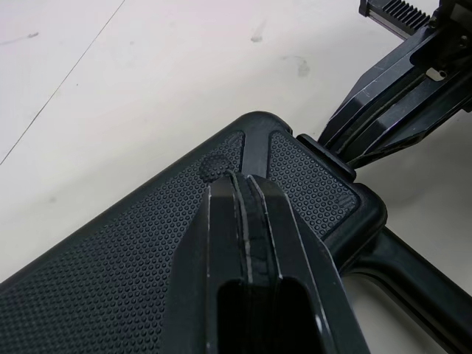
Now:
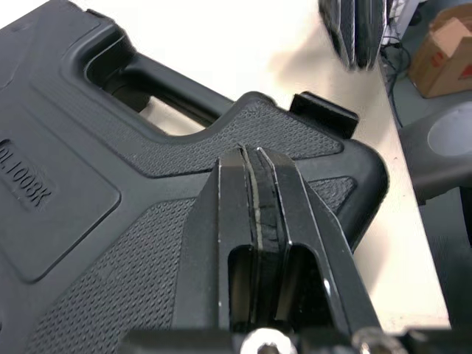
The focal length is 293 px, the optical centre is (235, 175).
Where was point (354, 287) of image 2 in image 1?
on the gripper
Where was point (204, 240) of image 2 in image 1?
on the gripper
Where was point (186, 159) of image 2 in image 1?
moved
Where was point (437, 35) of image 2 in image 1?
out of view
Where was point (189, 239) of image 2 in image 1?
on the gripper
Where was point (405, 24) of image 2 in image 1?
out of view
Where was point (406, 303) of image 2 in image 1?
out of view
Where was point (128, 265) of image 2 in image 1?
moved
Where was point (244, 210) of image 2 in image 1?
on the gripper
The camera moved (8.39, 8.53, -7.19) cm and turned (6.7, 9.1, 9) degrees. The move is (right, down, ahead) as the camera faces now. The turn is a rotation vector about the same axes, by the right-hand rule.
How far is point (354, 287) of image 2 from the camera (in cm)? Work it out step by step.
Match in image 1: it moves with the camera, so can't triangulate
Estimated depth ≈ 5.4 cm
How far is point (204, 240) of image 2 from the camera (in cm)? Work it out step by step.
Match in image 1: it moves with the camera, so can't triangulate
Estimated depth ≈ 6.2 cm
